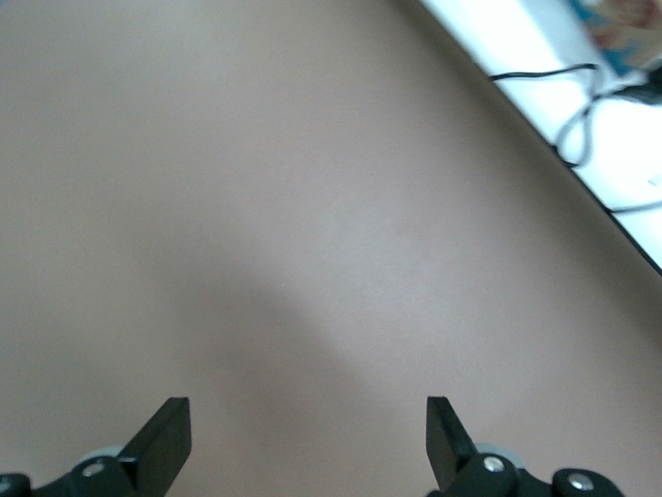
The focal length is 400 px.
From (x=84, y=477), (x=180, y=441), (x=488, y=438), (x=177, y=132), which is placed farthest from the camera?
(x=177, y=132)

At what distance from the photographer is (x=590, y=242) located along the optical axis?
0.462m

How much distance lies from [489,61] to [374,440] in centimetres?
44.7

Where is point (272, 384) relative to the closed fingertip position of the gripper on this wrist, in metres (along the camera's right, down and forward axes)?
(-0.060, 0.087, 0.291)

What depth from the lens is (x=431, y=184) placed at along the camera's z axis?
470mm

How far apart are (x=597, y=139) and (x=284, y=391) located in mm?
445

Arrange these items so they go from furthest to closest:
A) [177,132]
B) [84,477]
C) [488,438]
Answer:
1. [177,132]
2. [488,438]
3. [84,477]

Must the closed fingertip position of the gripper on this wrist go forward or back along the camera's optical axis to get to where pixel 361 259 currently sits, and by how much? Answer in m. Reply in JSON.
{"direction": "forward", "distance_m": 0.300}

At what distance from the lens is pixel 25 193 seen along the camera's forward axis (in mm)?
475

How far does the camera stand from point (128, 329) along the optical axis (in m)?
0.462

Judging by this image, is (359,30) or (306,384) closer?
(306,384)

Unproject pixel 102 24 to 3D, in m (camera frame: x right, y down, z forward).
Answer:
(-0.284, -0.281, 0.488)

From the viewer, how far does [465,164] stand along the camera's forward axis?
1.546 feet

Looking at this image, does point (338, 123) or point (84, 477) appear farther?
point (338, 123)

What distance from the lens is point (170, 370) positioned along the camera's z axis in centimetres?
45.8

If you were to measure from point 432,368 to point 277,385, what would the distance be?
0.177m

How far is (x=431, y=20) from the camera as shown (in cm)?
48.4

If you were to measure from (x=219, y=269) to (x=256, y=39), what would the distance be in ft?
0.927

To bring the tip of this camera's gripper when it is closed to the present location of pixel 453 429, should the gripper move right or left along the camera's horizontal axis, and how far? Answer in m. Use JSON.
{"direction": "right", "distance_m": 0.047}

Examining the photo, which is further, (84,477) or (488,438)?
(488,438)

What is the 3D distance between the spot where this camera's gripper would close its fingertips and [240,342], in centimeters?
31.3

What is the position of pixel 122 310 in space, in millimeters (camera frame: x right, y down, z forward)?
(-246, 66, 464)

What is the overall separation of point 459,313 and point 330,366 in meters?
0.160

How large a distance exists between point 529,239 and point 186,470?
472 millimetres

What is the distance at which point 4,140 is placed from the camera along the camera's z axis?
480 mm

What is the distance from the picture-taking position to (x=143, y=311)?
463 mm

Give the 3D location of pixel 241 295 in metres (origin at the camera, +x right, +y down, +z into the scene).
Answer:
(-0.107, 0.049, 0.463)
